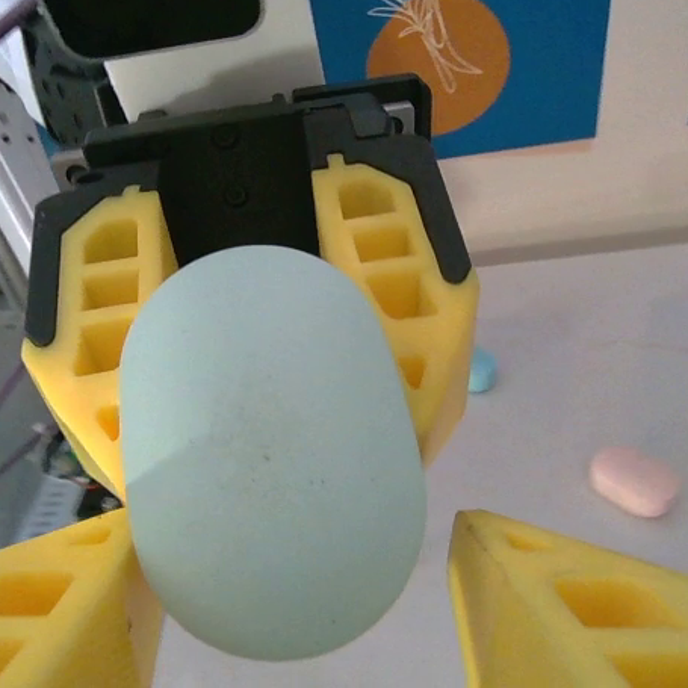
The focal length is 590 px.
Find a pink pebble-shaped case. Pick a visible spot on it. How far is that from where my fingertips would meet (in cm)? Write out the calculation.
Where the fingertips would meet: pixel (312, 538), depth ≈ 9.4 cm
Pink pebble-shaped case: pixel (637, 483), depth ≈ 43.2 cm
Ahead = object depth - fingertip depth = 43.2 - 9.4 = 33.8 cm
Right of the fingertips ≈ 24.5 cm
Down from the fingertips ≈ 8.4 cm
Straight-line distance = √(ahead² + right² + down²) = √(33.8² + 24.5² + 8.4²) = 42.6 cm
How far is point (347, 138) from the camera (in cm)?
12.7
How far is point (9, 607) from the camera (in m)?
0.071
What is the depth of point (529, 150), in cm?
73.2
